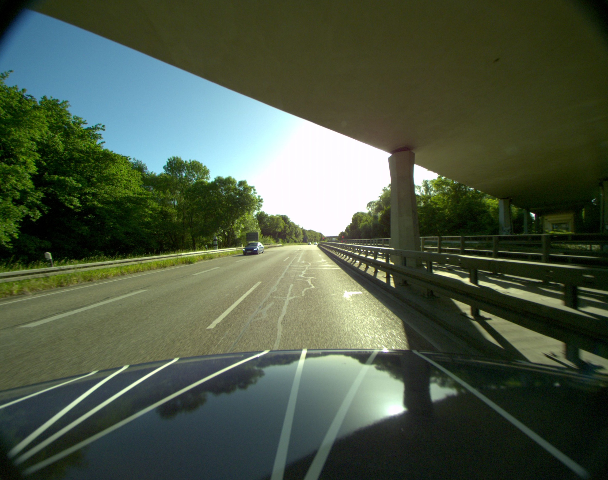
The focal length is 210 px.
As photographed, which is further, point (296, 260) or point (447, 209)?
point (447, 209)

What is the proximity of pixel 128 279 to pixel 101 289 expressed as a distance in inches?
81.3

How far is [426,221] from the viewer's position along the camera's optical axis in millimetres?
37310

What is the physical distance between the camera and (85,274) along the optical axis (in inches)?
345

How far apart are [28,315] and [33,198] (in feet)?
54.9

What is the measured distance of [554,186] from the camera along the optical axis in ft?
65.8

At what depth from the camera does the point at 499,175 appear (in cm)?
1451

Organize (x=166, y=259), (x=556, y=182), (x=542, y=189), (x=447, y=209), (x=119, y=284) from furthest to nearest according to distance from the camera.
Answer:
(x=447, y=209), (x=542, y=189), (x=556, y=182), (x=166, y=259), (x=119, y=284)

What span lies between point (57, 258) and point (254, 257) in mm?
16674

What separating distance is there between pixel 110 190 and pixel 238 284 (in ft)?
62.9

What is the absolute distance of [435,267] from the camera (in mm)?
4348

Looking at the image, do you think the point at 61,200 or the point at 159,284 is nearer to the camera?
the point at 159,284

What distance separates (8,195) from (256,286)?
18.9 meters

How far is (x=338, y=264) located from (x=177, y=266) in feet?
35.3

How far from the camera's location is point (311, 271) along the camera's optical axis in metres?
10.9

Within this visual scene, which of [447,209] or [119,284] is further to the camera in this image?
[447,209]

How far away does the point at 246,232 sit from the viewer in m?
50.5

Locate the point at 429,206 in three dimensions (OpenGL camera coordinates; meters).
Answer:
(21.63, 6.15, -37.08)

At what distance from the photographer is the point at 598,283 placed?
539 centimetres

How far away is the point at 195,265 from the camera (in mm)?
15926

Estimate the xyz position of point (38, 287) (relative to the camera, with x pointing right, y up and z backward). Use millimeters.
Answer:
(-8981, -1521, -7195)

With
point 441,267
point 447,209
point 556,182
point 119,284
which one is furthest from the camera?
point 447,209

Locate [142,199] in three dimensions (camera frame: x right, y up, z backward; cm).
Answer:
(-1851, 487, -2437)
